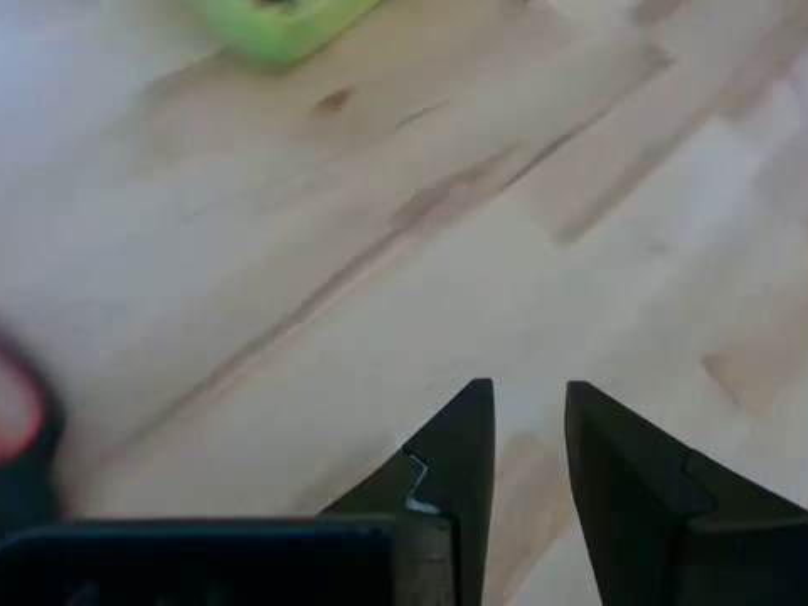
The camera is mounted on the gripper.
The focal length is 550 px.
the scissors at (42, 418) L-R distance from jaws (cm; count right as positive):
-15.7
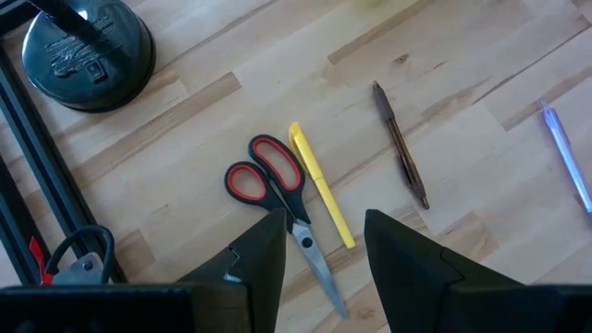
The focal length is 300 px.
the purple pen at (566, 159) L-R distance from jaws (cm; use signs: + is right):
26.2
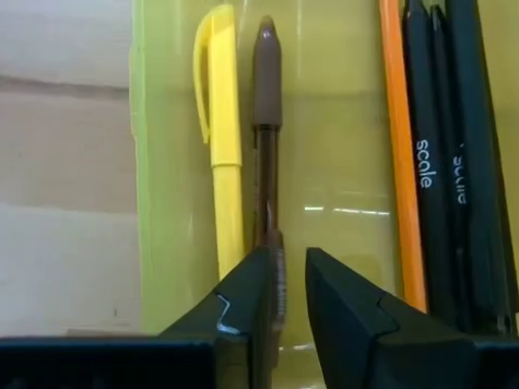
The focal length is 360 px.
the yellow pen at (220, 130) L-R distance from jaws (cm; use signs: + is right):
-2.3
